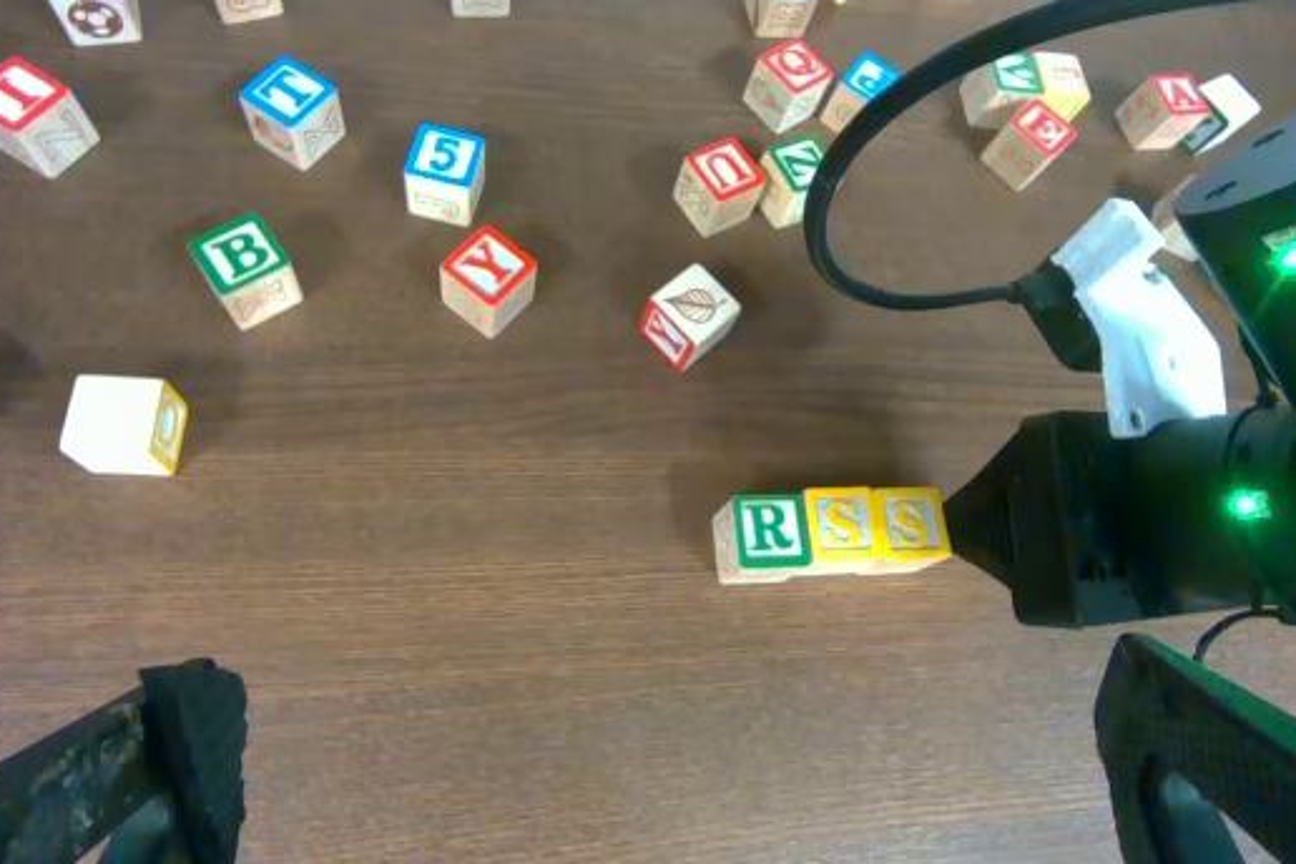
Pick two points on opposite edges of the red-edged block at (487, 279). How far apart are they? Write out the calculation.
Actual span ≈ 3.8 cm
Edges: (457, 310), (519, 248)
Apparent span = sqrt((519 - 457)^2 + (310 - 248)^2) = 88 px
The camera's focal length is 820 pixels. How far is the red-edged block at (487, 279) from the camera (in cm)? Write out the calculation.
Depth = focal length * actual span / apparent span = 820 * 3.8 / 88 = 35.4 cm
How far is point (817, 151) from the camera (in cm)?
40.5
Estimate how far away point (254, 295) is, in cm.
33.3
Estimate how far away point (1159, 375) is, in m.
0.259
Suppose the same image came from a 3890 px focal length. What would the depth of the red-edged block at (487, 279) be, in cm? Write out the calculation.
Depth = focal length * actual span / apparent span = 3890 * 3.8 / 88 = 168.0 cm
